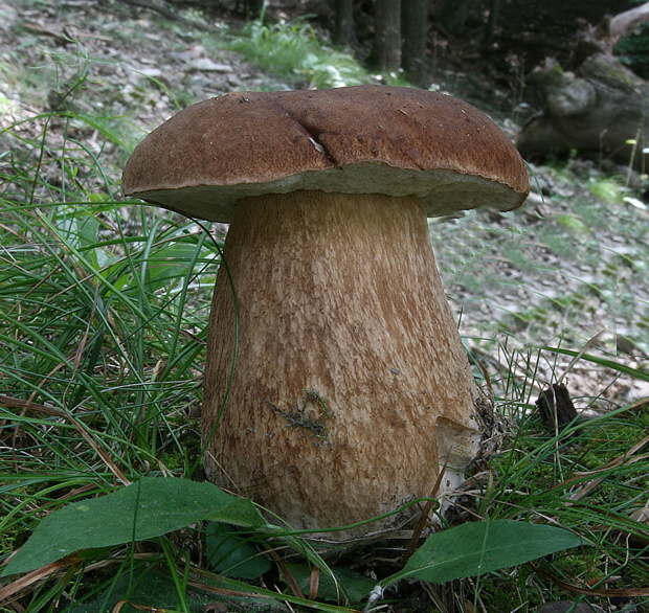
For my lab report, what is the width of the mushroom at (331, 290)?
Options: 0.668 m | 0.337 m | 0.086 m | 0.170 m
0.170 m
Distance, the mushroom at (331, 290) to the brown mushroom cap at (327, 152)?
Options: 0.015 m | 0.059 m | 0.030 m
0.059 m
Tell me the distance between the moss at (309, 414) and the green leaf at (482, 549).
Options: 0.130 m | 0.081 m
0.081 m
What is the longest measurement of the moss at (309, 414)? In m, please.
0.025 m
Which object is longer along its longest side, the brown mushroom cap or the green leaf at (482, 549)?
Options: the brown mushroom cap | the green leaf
the brown mushroom cap
